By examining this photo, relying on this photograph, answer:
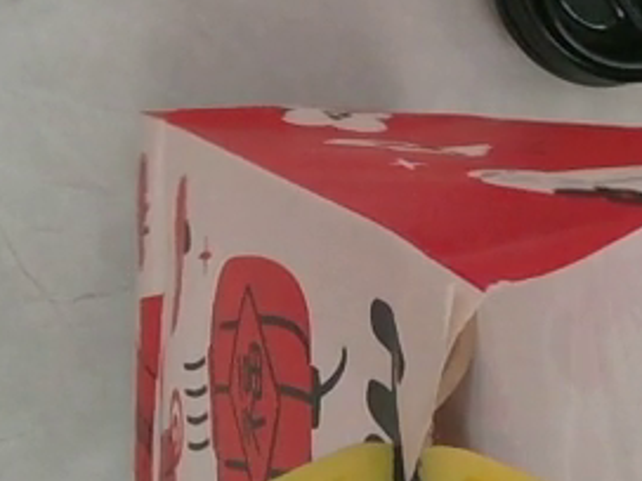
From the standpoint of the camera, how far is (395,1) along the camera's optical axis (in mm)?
367

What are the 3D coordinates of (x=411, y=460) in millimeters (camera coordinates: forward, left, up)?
(89, -9, -21)

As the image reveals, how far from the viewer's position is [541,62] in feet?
1.163

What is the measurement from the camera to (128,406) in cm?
36.2

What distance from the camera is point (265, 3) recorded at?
35.8 centimetres

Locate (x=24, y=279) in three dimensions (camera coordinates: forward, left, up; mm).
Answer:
(353, 108, -14)

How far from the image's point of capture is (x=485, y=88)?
1.231ft

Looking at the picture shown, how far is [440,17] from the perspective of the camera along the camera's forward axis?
0.370 meters

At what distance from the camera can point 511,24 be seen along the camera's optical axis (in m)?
0.352

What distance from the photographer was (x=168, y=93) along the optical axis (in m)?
0.354

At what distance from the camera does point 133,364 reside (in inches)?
14.23

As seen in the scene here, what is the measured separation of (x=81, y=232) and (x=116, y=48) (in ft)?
0.230

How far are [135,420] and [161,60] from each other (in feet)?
0.445

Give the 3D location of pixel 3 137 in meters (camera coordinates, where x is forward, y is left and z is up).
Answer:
(0.347, 0.116, 0.038)
